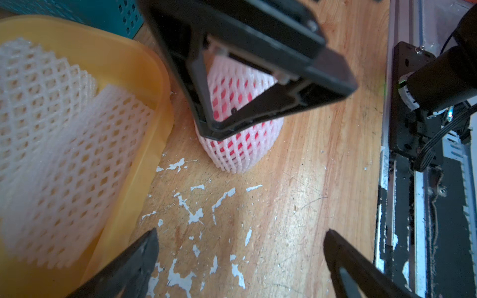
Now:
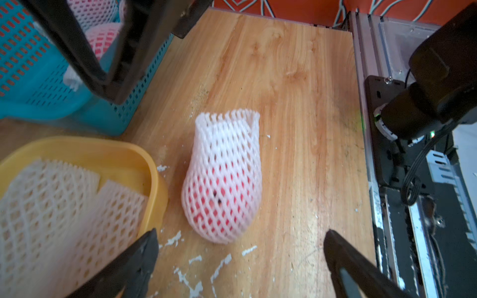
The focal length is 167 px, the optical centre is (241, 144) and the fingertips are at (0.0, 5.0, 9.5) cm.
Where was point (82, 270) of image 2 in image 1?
[77, 166]
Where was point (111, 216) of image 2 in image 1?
[111, 120]
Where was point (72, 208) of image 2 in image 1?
[66, 105]
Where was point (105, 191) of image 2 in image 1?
[105, 94]
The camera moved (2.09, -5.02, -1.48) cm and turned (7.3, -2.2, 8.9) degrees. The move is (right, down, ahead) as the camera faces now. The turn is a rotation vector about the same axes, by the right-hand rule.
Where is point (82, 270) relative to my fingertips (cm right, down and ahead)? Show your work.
Match in image 1: (77, 166)
Lens distortion: small, but non-square pixels can throw off triangulation
Depth by eye ≈ 14.7 cm
Right of the camera ≈ -14.0 cm
Down from the camera ≈ 10.5 cm
Offset = (right, down, depth) - fingertips = (-14.0, 10.5, 14.7) - (0.0, 5.0, 9.5) = (-14.0, 5.5, 5.2) cm
If I closed now, would that point be between the fingertips? no
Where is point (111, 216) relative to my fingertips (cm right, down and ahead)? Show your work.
Match in image 1: (111, 120)
Lens distortion: small, but non-square pixels can throw off triangulation
Depth by eye ≈ 16.3 cm
Right of the camera ≈ -12.7 cm
Down from the camera ≈ 6.7 cm
Offset = (right, down, depth) - fingertips = (-12.7, 6.7, 16.3) - (0.0, 5.0, 9.5) = (-12.7, 1.7, 6.8) cm
If I closed now, would that point be between the fingertips? no
